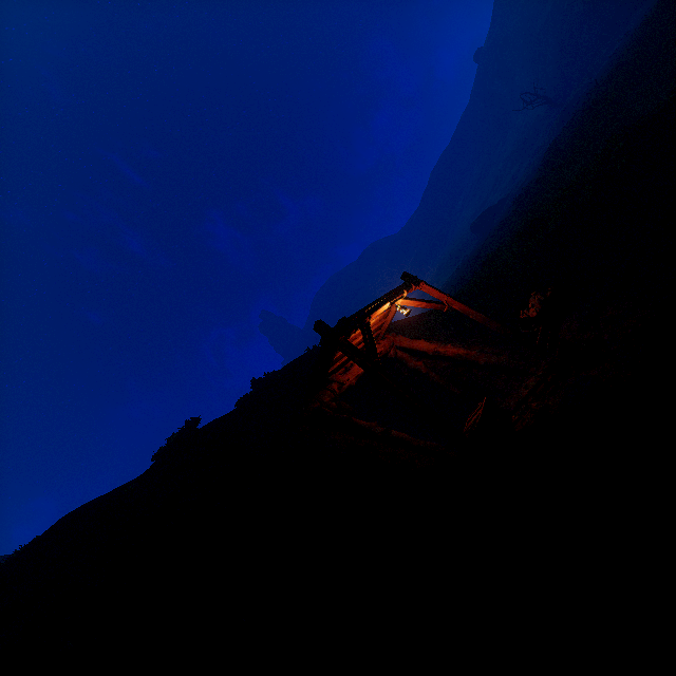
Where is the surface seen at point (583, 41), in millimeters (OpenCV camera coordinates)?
(31129, -37555, 42844)

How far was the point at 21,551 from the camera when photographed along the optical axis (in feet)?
26.3

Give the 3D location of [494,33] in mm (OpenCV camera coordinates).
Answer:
(32977, -64067, 71062)

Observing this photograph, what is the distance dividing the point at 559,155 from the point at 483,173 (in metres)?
61.8

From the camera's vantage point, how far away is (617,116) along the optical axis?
59.2ft

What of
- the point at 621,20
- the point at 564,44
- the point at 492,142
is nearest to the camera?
the point at 621,20

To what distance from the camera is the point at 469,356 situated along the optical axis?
10578mm

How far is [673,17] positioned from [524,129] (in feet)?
159

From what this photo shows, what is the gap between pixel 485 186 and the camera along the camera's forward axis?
73.1 meters

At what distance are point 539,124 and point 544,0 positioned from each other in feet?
63.2

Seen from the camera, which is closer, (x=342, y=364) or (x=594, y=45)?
(x=342, y=364)

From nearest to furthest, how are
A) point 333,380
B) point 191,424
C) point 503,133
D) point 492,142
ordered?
point 333,380
point 191,424
point 503,133
point 492,142

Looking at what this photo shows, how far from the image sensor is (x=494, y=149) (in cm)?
7612

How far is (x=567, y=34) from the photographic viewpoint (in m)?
45.8

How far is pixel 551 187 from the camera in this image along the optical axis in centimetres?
1981

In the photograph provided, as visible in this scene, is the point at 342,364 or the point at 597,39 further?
the point at 597,39

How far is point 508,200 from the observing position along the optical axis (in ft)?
162

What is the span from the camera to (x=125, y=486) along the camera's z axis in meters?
9.98

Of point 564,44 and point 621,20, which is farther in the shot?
point 564,44

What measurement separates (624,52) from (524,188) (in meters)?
11.2

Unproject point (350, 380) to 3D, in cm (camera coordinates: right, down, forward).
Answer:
(34, 121, 959)

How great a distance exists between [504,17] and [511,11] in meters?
2.75

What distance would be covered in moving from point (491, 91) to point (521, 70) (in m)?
17.1
